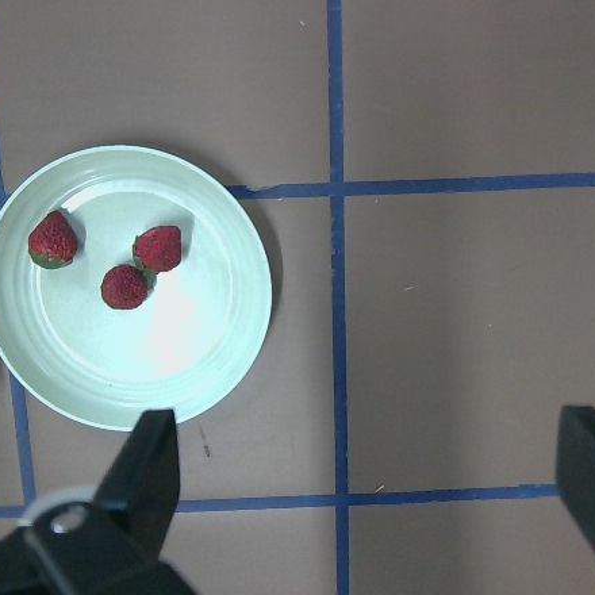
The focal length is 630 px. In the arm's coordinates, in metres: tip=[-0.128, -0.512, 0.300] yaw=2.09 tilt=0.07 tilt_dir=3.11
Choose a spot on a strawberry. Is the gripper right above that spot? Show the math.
Strawberry: at (53, 242)
Going straight down, the gripper lands at: (330, 262)
Gap right in the picture ≈ -0.186 m
Gap up in the picture ≈ 0.020 m
Picture right, in the arm's axes = (cos(yaw), sin(yaw)) = (cos(2.09), sin(2.09)) = (-0.496, 0.868)
Picture up, in the arm's axes = (-sin(yaw), cos(yaw)) = (-0.868, -0.496)
Move = gap right × picture right + gap up × picture up = -0.186 × (-0.496, 0.868) + 0.020 × (-0.868, -0.496) = (0.075, -0.171) m
Goal = tip + move = (-0.128, -0.512) + (0.075, -0.171) = (-0.053, -0.683) m
Distance to move = √(0.075² + (-0.171)²) = 0.187 m
Lined up (within 0.02 m)? 0.187 ≥ 0.02, so no
